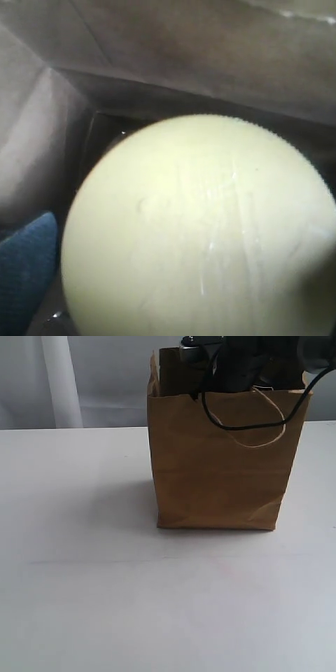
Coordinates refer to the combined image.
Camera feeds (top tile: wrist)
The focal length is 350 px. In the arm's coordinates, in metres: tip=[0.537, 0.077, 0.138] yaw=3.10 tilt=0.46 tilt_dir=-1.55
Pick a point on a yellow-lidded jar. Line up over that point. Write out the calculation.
Yellow-lidded jar: pixel (204, 236)
Going straight down, the gripper lands at: (200, 255)
Offset right in the image ≈ 0.000 m
Offset up in the image ≈ 0.012 m
Image right, in the arm's axes = (cos(yaw), sin(yaw)) = (cos(3.10), sin(3.10)) = (-0.999, 0.042)
Image up, in the arm's axes = (-sin(yaw), cos(yaw)) = (-0.042, -0.999)
Move = offset right · image right + offset up · image up = 0.000 · (-0.999, 0.042) + 0.012 · (-0.042, -0.999) = (-0.001, -0.012) m
New position = tip + move = (0.537, 0.077) + (-0.001, -0.012) = (0.536, 0.065) m
Length of the move = √((-0.001)² + (-0.012)²) = 0.012 m
Lined up before moving (within 0.02 m)? 0.012 < 0.02, so yes
